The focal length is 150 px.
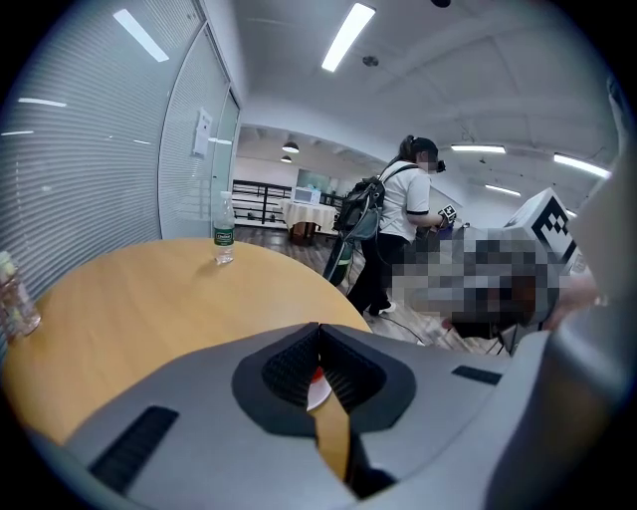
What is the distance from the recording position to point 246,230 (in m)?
2.910

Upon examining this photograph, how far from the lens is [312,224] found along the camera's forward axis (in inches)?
111.90

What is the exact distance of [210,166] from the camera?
1511 mm

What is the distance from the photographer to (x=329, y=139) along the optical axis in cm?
272.9

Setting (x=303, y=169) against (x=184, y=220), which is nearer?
(x=184, y=220)

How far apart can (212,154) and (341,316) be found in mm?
2295

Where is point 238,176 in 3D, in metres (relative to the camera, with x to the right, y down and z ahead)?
(-2.356, -2.266, 3.844)

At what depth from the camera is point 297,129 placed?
2498 millimetres

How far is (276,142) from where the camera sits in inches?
141.21

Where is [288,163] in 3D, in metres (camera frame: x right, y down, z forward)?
(-0.896, -2.670, 4.033)

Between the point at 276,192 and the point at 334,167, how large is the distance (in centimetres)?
214.1

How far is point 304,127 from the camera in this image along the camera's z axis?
251.1cm

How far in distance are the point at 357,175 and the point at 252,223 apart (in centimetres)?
357.3

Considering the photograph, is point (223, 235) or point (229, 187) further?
point (229, 187)

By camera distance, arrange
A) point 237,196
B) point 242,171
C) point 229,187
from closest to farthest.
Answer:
point 229,187 < point 237,196 < point 242,171

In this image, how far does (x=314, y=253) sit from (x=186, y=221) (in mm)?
1858

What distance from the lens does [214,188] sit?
181.3 centimetres

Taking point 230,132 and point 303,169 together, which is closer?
point 230,132

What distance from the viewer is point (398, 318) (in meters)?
1.442

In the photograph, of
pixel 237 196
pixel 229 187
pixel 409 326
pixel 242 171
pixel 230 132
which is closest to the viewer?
pixel 409 326

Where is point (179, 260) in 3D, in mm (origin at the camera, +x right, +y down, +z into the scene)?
(-468, 24, 401)

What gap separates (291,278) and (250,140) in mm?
4670

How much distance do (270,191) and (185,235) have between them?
2.433m
